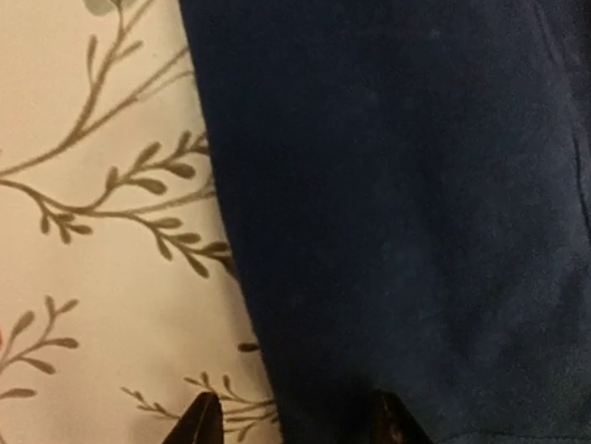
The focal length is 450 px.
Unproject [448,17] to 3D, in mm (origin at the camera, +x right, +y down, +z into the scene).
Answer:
(36, -48, 93)

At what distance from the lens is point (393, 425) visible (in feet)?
0.265

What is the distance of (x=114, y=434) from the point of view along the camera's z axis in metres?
0.103

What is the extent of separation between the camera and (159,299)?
9.9 cm

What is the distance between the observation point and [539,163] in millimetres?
99

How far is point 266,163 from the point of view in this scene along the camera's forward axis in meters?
0.095

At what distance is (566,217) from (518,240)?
0.016 metres

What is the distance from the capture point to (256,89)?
9.3 centimetres

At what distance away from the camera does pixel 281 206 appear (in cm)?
9.7

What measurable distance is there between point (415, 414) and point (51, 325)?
94mm

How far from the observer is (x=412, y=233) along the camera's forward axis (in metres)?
0.100

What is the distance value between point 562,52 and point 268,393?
0.394 feet

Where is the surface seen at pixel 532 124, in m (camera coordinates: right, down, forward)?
(0.059, -0.023, 0.098)

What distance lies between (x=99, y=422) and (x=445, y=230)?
0.329 ft

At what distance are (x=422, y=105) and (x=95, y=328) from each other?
9.3 centimetres

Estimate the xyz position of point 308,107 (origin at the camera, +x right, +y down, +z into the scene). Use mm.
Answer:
(3, -25, 94)

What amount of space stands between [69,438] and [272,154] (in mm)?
93

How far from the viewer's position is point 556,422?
109 mm
